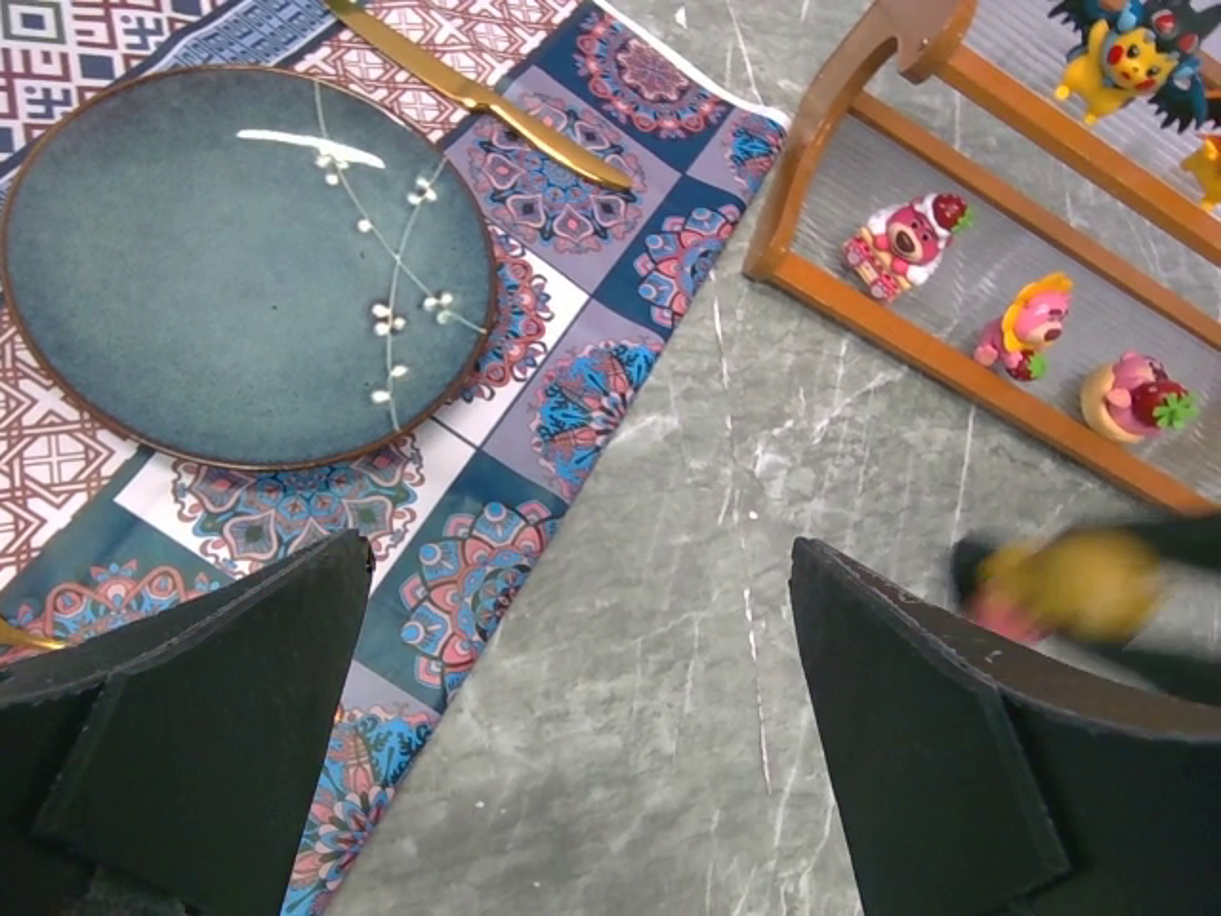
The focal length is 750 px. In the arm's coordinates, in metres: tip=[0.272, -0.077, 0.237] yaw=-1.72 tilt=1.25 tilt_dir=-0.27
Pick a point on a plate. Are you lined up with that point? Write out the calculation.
Plate: at (115, 250)
Spot straight below the gripper: (432, 650)
Error right in the image ≈ -0.162 m
Error up in the image ≈ 0.169 m
Image right, in the arm's axes = (cos(yaw), sin(yaw)) = (cos(-1.72), sin(-1.72)) = (-0.149, -0.989)
Image up, in the arm's axes = (-sin(yaw), cos(yaw)) = (0.989, -0.149)
Move = error right × image right + error up × image up = -0.162 × (-0.149, -0.989) + 0.169 × (0.989, -0.149) = (0.191, 0.135) m
Goal = tip + move = (0.272, -0.077) + (0.191, 0.135) = (0.463, 0.058) m
Length of the move = √(0.191² + 0.135²) = 0.234 m
Lined up (within 0.02 m)? 0.234 ≥ 0.02, so no
